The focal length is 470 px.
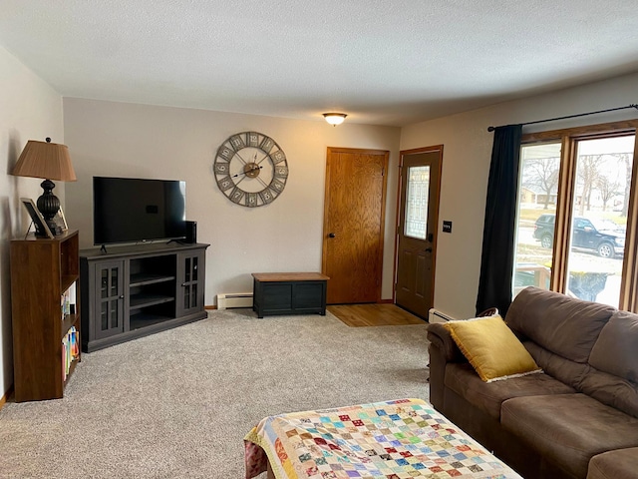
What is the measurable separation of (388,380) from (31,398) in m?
2.57

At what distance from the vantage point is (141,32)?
9.00 ft

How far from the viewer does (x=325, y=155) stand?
602cm

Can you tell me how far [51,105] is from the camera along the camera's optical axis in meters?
4.48

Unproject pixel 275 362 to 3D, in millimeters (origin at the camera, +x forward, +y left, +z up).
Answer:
(4078, 378, -1072)

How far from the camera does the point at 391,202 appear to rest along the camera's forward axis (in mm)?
6367

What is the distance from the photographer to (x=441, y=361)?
120 inches

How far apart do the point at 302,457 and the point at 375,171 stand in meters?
4.82

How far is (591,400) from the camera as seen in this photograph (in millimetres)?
2486

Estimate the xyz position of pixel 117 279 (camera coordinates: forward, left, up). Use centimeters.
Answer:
(439, 189, -38)

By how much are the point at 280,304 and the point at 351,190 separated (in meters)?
1.79

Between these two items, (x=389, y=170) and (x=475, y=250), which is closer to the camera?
(x=475, y=250)

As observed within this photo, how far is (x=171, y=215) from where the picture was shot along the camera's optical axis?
509cm

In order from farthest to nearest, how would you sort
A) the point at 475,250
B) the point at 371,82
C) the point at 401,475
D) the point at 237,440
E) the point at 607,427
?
the point at 475,250 → the point at 371,82 → the point at 237,440 → the point at 607,427 → the point at 401,475

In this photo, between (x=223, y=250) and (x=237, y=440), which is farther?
(x=223, y=250)

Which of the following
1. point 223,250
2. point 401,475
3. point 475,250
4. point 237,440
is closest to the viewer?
point 401,475

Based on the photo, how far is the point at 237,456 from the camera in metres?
2.60

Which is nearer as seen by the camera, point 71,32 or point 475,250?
point 71,32

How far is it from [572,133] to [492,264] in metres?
1.30

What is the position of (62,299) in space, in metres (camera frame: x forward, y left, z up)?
(3.51, 1.92, -0.45)

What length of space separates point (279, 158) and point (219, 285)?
5.70 feet

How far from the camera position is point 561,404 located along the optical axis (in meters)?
2.40

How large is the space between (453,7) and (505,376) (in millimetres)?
2034
